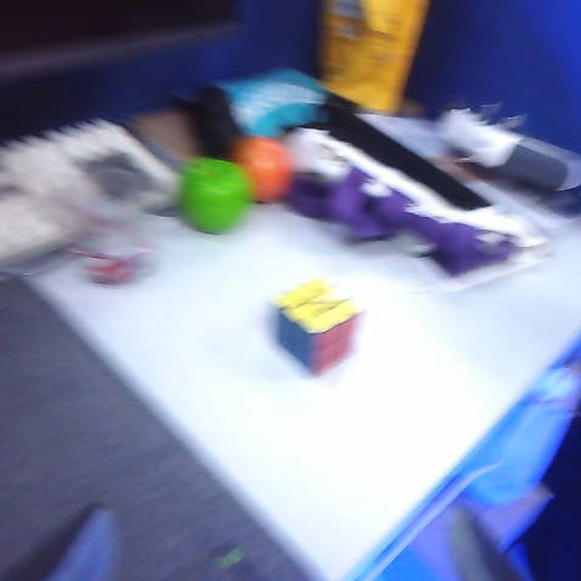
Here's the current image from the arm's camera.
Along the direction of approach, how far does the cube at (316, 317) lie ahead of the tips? Roughly 13.1 inches.
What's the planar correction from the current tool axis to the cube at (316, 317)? 0.2 inches to the left, 6.5 inches down.
